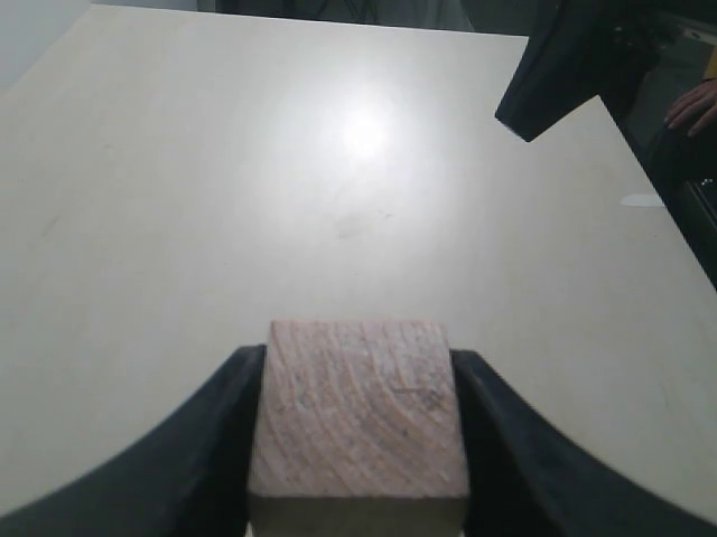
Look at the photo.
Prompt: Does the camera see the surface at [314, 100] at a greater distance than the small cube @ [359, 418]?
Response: yes

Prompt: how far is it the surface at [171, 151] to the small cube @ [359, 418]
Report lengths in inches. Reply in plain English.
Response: The segment joining the surface at [171, 151] and the small cube @ [359, 418] has a length of 19.8 in.

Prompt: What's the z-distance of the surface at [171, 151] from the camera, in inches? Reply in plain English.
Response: The camera is separated from the surface at [171, 151] by 21.7 in.

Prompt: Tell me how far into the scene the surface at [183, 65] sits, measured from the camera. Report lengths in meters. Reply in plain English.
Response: The distance between the lens and the surface at [183, 65] is 0.682 m.

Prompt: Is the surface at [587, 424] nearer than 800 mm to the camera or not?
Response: yes

